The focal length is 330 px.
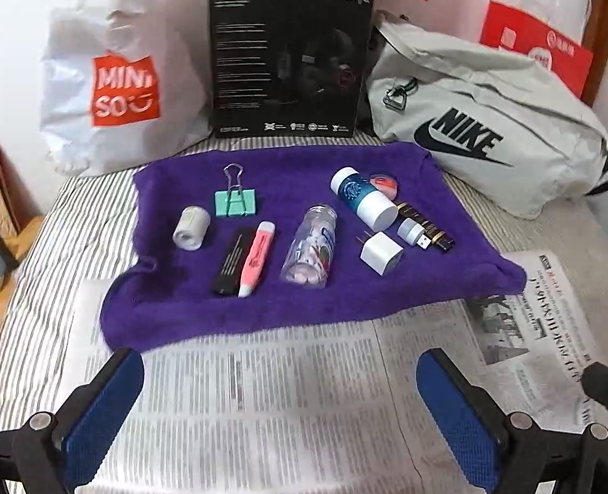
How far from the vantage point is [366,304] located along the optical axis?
26.0 cm

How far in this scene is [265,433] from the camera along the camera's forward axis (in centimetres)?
20.3

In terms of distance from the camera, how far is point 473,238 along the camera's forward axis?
0.314 meters

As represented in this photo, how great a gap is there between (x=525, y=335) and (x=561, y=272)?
0.127 meters

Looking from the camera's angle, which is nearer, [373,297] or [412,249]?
[373,297]

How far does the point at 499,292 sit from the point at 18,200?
0.896 m

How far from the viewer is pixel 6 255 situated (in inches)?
17.20

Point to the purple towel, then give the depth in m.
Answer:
[189,314], 0.228 m

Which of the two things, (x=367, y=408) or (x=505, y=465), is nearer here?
(x=505, y=465)

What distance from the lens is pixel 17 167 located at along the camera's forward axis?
0.482 meters

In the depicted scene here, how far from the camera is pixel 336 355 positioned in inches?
9.93

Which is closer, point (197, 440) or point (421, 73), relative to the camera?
point (197, 440)

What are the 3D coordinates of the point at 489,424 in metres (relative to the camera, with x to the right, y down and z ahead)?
(0.048, 0.044, 0.064)

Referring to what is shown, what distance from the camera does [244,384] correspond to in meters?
0.229

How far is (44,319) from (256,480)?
0.804 feet

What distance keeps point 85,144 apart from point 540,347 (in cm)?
57.5

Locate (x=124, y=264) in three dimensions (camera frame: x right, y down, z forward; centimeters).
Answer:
(-17.9, 1.6, 29.5)

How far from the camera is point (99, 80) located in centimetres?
28.6
